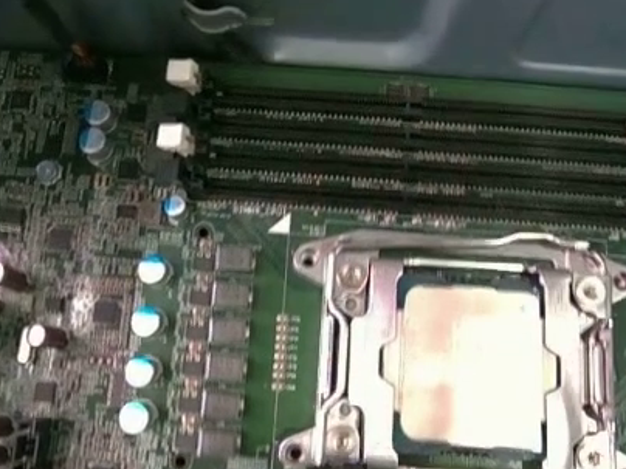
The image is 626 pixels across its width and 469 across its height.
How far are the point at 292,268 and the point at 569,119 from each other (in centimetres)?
9.8

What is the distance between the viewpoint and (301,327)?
0.179 m

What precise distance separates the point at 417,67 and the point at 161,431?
5.32 inches

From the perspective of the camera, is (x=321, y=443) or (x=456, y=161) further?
(x=456, y=161)

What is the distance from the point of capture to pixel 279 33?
0.190 m

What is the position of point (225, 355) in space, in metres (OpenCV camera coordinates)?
(-0.024, 0.034, 0.170)

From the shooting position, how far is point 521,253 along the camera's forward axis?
182 millimetres

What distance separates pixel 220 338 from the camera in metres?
0.171

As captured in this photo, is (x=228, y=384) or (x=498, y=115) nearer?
(x=228, y=384)

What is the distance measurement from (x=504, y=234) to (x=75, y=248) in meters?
0.128

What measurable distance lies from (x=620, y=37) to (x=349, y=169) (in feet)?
0.278

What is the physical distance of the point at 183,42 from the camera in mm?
190

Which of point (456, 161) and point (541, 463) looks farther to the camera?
point (456, 161)

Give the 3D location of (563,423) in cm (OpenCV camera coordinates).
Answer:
(6.9, 5.2, 16.9)

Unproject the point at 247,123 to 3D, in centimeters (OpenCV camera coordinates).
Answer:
(-2.0, -3.4, 19.0)

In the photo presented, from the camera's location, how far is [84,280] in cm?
18.0

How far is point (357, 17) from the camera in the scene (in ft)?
0.593

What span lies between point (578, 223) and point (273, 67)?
0.106 metres

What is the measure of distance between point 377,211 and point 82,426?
0.346ft

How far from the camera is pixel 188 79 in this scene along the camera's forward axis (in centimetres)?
17.6

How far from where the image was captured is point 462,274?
0.179 metres
